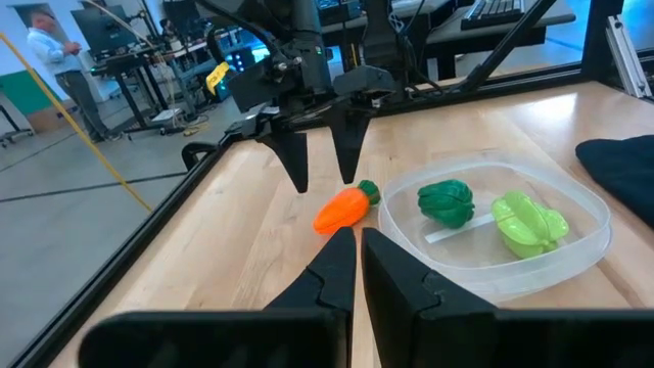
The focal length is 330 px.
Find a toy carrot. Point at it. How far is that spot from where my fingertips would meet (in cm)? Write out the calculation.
Where the fingertips would meet: pixel (360, 245), depth ~ 11.0 cm
Toy carrot: pixel (345, 209), depth ~ 37.9 cm
Forward = object depth - fingertip depth = 37.9 - 11.0 = 26.9 cm
Right of the fingertips ~ 0.8 cm
Down from the fingertips ~ 0.6 cm
Straight-line distance = sqrt(forward**2 + right**2 + down**2) = sqrt(26.9**2 + 0.8**2 + 0.6**2) = 26.9 cm
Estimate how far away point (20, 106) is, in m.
4.382
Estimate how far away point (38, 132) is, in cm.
466.8
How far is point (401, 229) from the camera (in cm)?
36.7
